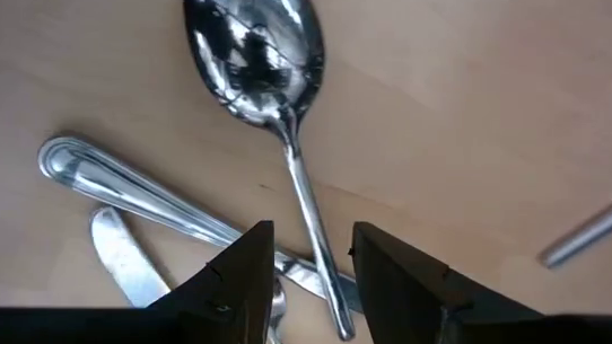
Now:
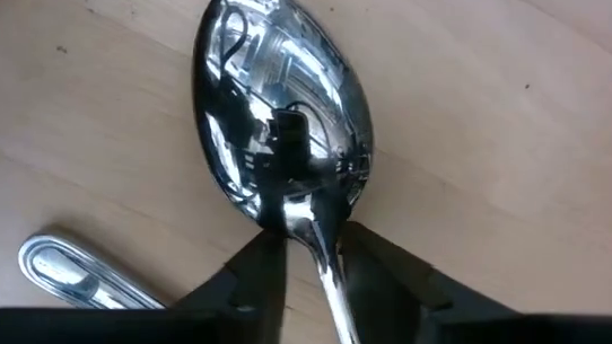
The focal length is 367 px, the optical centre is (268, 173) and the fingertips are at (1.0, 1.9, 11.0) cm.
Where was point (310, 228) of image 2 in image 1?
[278, 122]
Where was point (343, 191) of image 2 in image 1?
[303, 94]
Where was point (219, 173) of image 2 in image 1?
[208, 81]
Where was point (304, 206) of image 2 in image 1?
[273, 106]
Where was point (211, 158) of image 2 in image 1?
[201, 69]
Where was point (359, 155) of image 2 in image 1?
[314, 66]
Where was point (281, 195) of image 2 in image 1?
[255, 97]
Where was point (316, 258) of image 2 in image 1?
[282, 145]
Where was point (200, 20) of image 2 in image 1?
out of view
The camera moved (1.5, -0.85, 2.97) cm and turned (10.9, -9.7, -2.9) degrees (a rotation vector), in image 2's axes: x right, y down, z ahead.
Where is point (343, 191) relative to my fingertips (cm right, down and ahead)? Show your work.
In image 1: (303, 94)
Lens distortion: small
Corrected for the turn = (303, 94) rotated by (-10.9, 9.7, 2.9) degrees = (368, 167)
Shift in x = 368 - 343 = 25 px
Pixels from centre = 368 - 268 = 100 px
Depth = (focal length * move right - pixels from centre * move ahead) / shift = (367 * 1.5 - 100 * 2.97) / 25 = (550.5 - 297) / 25 = 253.5 / 25 = 10.1 cm
Right of the camera = (x - centre x) * depth / focal length = (343 - 268) * 10.1 / 367 = 2.1 cm
Down from the camera = (y - centre y) * depth / focal length = (191 - 173) * 10.1 / 367 = 0.5 cm
From the fingertips = (right, down, depth) - fingertips = (2.1, 0.5, 10.1) - (1.0, 1.9, 11.0) = (1.1, -1.4, -0.9) cm
Would closing now pinch that exact spot? maybe
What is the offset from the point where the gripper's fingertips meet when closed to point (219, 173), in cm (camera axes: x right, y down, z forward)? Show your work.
In image 1: (208, 81)
Lens distortion: small
Corrected for the turn = (208, 81) rotated by (-10.9, 9.7, 2.9) degrees = (274, 152)
Shift in x = 274 - 219 = 55 px
Pixels from centre = 274 - 268 = 6 px
Depth = (focal length * move right - pixels from centre * move ahead) / shift = (367 * 1.5 - 6 * 2.97) / 55 = (550.5 - 17.82) / 55 = 532.68 / 55 = 9.7 cm
Right of the camera = (x - centre x) * depth / focal length = (219 - 268) * 9.7 / 367 = -1.3 cm
Down from the camera = (y - centre y) * depth / focal length = (173 - 173) * 9.7 / 367 = 0.0 cm
From the fingertips = (right, down, depth) - fingertips = (-1.3, 0.0, 9.7) - (1.0, 1.9, 11.0) = (-2.3, -1.9, -1.3) cm
Would closing now pinch that exact spot? no
